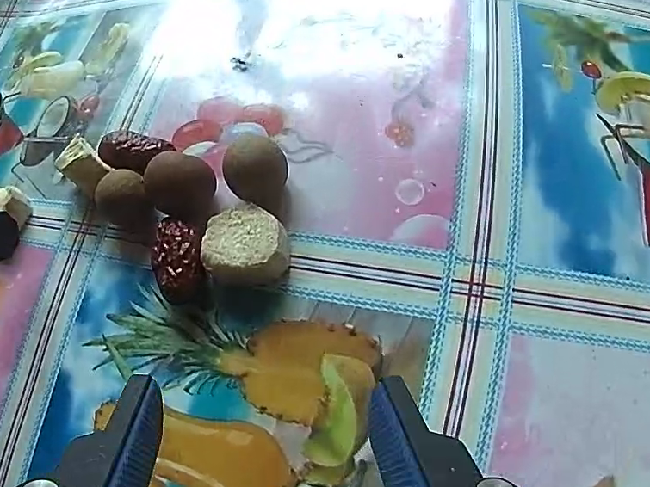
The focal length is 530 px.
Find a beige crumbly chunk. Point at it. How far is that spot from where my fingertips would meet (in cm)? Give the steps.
Where the fingertips would meet: at (262, 403), depth ≈ 12.9 cm
Beige crumbly chunk: at (245, 249), depth ≈ 16.8 cm
Forward = object depth - fingertip depth = 16.8 - 12.9 = 3.9 cm
Right of the fingertips ≈ -0.5 cm
Down from the fingertips ≈ -3.9 cm
Distance = sqrt(forward^2 + right^2 + down^2) = sqrt(3.9^2 + (-0.5)^2 + (-3.9)^2) = 5.5 cm
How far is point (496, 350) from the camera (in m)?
0.147
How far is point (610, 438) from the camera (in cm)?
12.4
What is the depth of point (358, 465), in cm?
14.6
